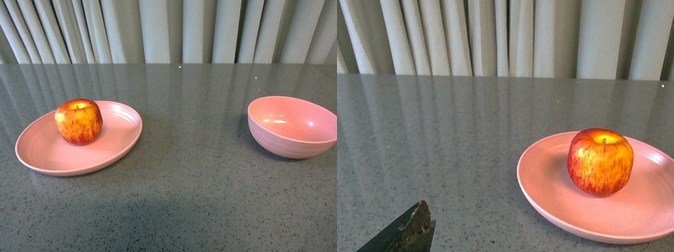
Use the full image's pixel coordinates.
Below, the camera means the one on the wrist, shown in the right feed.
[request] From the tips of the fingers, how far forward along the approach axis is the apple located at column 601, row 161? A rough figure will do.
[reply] 173 millimeters
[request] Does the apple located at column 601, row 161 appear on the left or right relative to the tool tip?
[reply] right
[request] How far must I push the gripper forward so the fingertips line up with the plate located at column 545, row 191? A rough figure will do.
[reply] 189 millimeters
